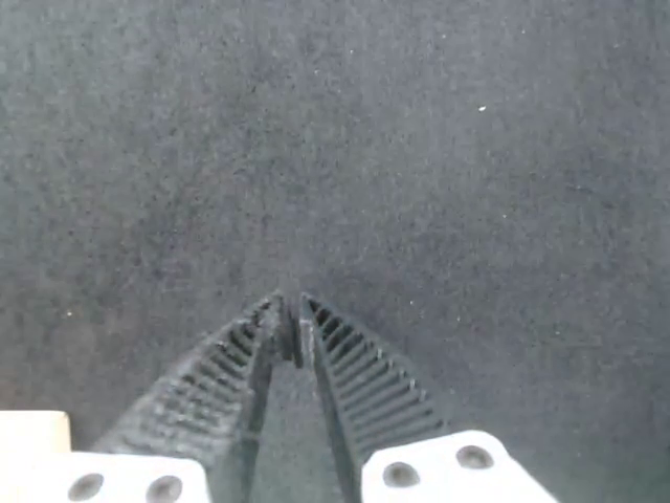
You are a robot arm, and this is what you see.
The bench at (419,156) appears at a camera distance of 13.6 centimetres.
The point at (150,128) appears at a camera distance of 13.7 centimetres.
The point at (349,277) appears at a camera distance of 13.7 centimetres.
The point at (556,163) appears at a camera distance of 13.5 centimetres.
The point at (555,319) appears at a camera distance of 13.7 centimetres.
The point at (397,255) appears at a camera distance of 13.7 centimetres.
